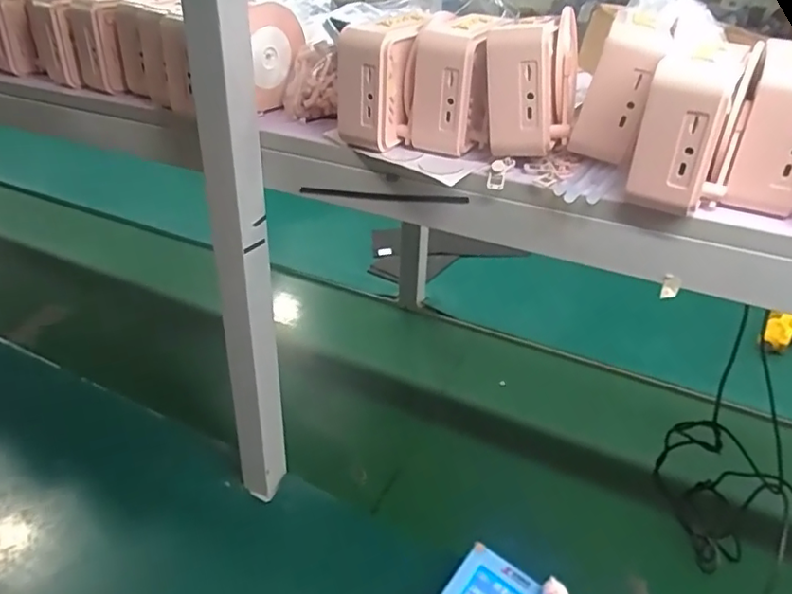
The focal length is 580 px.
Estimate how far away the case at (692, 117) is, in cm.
38.7
